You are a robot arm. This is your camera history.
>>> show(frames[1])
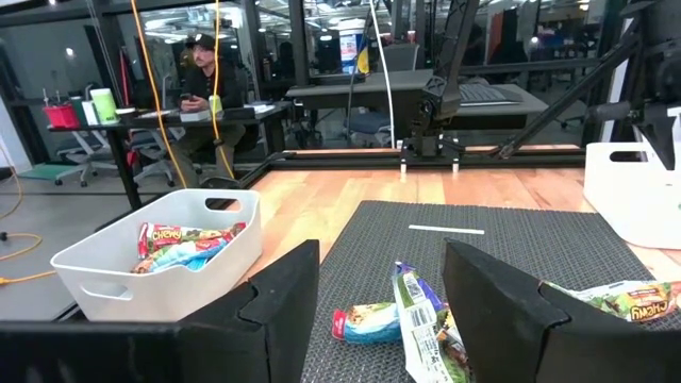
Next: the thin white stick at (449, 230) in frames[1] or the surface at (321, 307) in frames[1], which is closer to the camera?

The surface at (321, 307) in frames[1] is nearer.

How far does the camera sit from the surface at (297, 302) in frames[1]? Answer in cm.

The camera is 7.8 cm from the surface at (297, 302) in frames[1].

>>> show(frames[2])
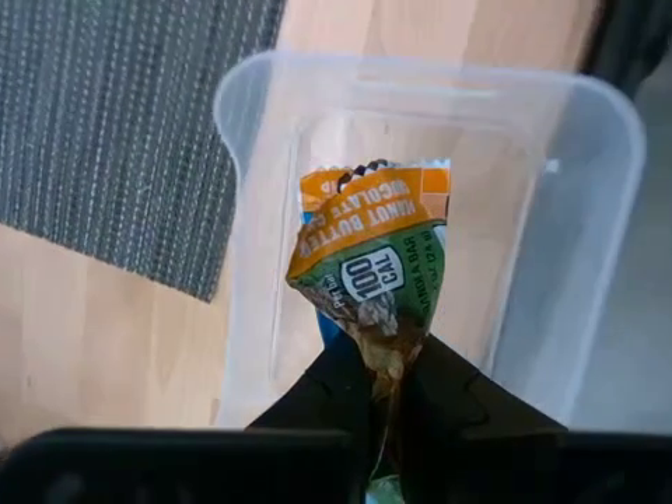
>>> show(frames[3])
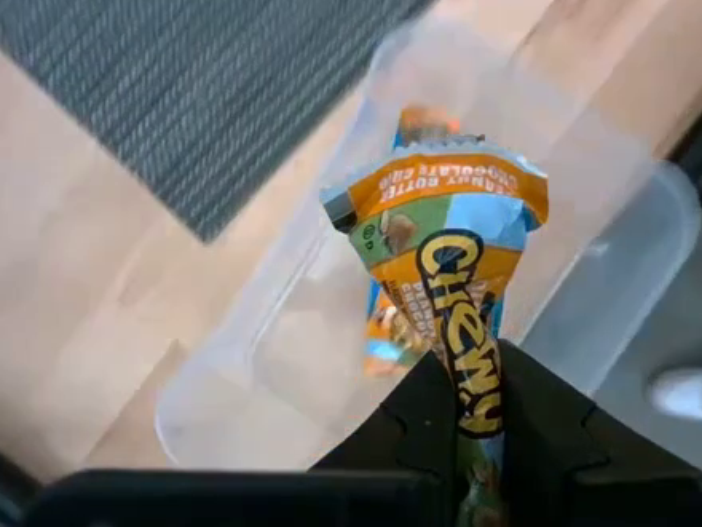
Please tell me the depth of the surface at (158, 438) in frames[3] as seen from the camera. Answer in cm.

Around 29.0 cm.

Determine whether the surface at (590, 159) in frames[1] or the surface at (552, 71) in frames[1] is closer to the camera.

The surface at (590, 159) in frames[1] sits closer.

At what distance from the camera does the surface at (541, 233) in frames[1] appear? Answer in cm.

It's 46.4 cm away.

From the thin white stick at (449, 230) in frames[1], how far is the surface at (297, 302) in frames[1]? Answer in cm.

Straight line: 44.7 cm.

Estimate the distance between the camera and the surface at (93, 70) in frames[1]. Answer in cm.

Looks like 345.8 cm.

